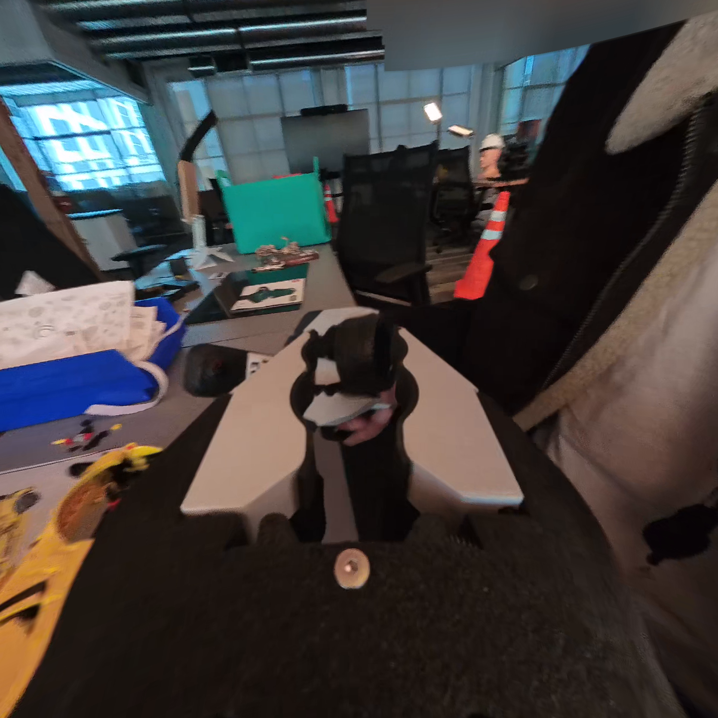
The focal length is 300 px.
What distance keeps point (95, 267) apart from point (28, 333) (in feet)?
14.609

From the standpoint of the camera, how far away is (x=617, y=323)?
0.219m

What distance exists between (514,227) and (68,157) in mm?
7318

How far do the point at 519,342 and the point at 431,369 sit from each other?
0.228 meters

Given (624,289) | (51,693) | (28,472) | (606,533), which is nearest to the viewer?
(51,693)

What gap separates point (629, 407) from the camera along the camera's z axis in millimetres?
227

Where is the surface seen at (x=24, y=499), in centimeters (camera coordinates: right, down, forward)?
(-37.8, 15.8, 34.0)

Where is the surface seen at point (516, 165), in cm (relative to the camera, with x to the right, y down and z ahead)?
(157.4, -194.0, 301.5)

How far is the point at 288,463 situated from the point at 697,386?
260mm

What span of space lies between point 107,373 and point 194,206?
122.4 centimetres

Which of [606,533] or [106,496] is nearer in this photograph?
[106,496]

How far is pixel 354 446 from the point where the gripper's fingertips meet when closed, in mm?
213

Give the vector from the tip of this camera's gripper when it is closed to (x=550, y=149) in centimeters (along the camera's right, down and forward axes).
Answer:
(17.0, -17.1, 11.4)

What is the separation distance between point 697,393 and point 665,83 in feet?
0.611

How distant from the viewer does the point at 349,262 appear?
4.236ft

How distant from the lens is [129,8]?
12.133ft

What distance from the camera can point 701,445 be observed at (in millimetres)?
192

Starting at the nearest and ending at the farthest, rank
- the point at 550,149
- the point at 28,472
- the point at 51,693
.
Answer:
the point at 51,693 → the point at 550,149 → the point at 28,472

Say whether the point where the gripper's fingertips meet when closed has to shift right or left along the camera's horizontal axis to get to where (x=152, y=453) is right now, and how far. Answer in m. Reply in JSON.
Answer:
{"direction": "left", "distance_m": 0.158}

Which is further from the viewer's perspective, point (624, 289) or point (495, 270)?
point (495, 270)

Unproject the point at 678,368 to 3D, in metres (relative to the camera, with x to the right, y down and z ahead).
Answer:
(0.211, 0.006, 0.199)

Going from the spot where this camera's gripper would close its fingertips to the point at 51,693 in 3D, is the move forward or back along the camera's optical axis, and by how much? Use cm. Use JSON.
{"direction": "back", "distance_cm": 11.2}

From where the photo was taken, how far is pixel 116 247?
13.853 feet

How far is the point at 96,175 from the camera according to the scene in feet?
16.402

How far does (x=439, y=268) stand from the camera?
3106 mm

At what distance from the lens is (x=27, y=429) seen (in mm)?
447

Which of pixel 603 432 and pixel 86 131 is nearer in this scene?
pixel 603 432
